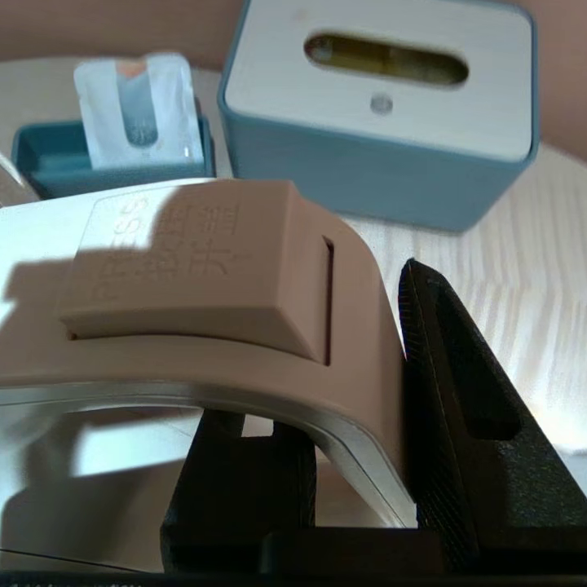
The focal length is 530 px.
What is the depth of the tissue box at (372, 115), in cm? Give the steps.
Real span ≈ 16.5 cm
Endpoints: (222, 115), (537, 115)
Span in pixels = 537 − 222 = 315 px
Distance from the camera = focal length × real span ÷ span in pixels = 530 × 16.5 ÷ 315 = 27.8 cm
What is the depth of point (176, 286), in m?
0.071
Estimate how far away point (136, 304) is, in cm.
7.1
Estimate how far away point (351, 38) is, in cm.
28.9
